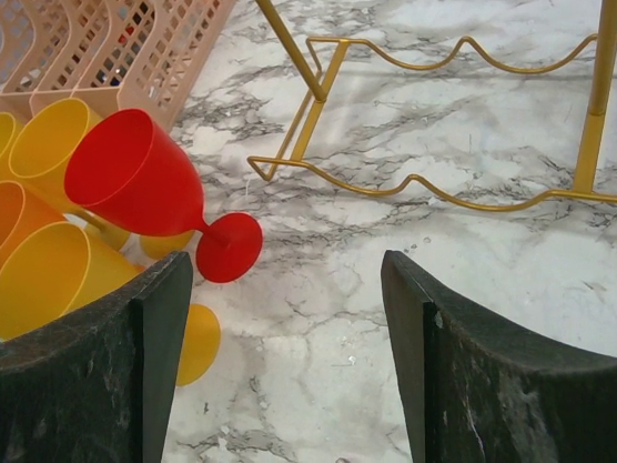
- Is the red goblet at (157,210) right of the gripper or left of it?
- left
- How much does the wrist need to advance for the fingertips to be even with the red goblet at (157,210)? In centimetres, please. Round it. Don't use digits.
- fourteen centimetres
